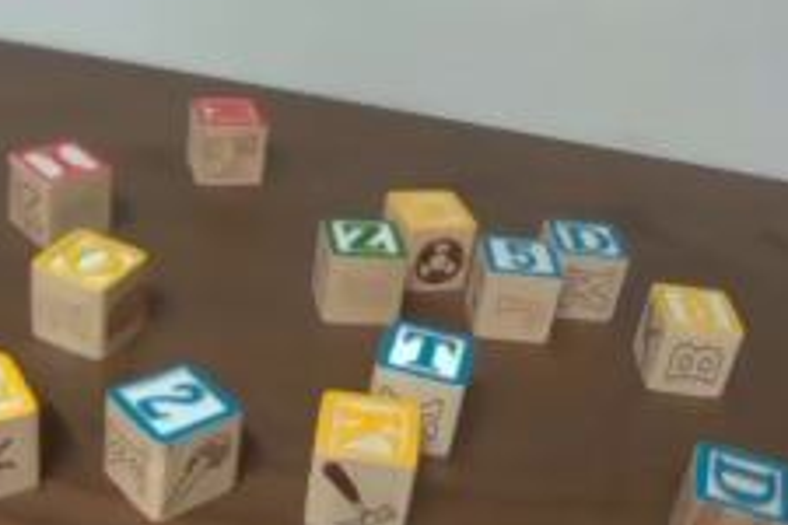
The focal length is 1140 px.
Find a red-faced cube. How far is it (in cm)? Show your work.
Position in the image: (61, 173)
Opposite edges: (12, 192), (110, 192)
Size in the image = 110 - 12 = 98 px
Actual size ≈ 3.7 cm
Distance = focal length · actual size / size in the image = 1140 · 3.7 / 98 = 43.0 cm
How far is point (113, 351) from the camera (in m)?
0.40
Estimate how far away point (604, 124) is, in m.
0.62
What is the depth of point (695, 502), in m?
0.34
